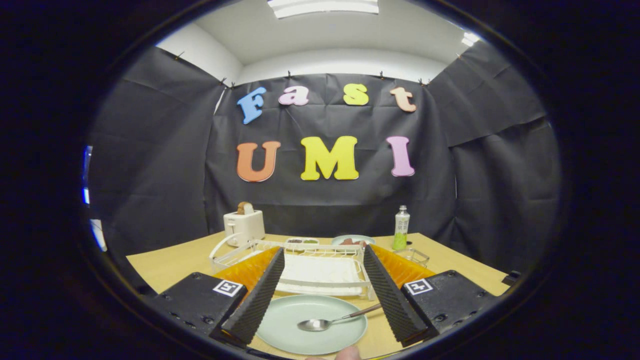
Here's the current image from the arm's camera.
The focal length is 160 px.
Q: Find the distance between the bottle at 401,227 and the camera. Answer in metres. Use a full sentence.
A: The camera is separated from the bottle at 401,227 by 0.584 metres.
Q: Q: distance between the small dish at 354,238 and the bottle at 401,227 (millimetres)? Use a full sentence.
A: Taking depth into account, the small dish at 354,238 and the bottle at 401,227 are 265 millimetres apart.
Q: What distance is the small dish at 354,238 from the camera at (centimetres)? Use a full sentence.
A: The small dish at 354,238 lies at roughly 76.1 centimetres from the camera.
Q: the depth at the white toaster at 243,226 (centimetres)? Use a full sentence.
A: The white toaster at 243,226 has a depth from the camera of 58.7 centimetres.
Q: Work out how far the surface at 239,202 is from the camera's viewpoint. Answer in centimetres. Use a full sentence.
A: The z-distance from the camera to the surface at 239,202 is 93.4 centimetres.
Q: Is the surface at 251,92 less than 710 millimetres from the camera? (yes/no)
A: no
